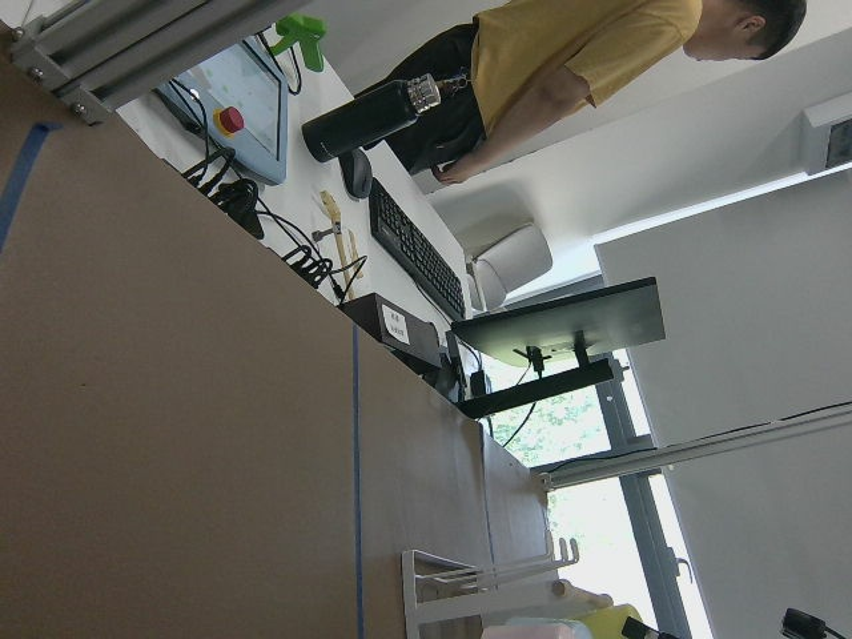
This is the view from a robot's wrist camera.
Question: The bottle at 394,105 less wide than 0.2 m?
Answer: yes

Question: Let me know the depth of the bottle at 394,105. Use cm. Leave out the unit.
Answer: 96.6

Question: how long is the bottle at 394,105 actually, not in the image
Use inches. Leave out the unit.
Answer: 9.0

